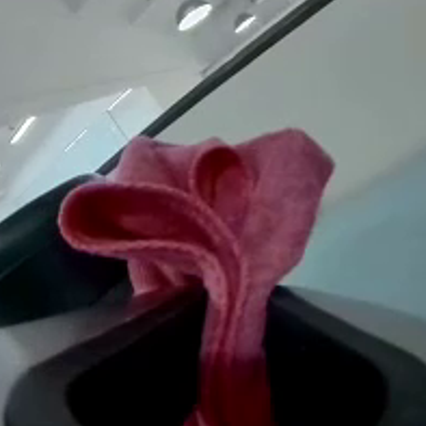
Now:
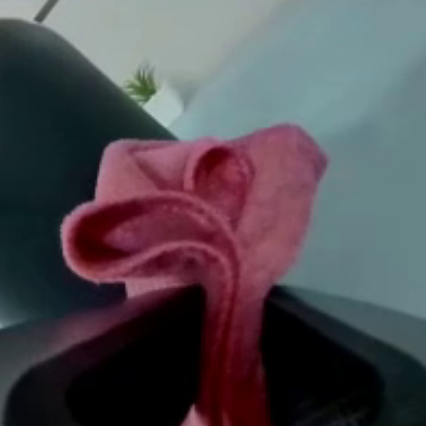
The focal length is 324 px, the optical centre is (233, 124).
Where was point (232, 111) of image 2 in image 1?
[358, 277]
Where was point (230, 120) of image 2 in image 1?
[354, 288]
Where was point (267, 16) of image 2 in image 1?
[411, 156]
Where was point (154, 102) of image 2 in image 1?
hidden
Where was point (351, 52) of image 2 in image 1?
out of view
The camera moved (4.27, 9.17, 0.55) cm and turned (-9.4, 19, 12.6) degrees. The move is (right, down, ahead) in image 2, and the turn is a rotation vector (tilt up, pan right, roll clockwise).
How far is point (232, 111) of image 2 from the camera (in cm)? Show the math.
In image 1: (358, 277)
Lens distortion: too large to triangulate
Estimated depth ≈ 32.7 cm
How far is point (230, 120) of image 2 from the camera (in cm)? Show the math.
In image 1: (354, 288)
Lens distortion: too large to triangulate
Estimated depth ≈ 31.8 cm
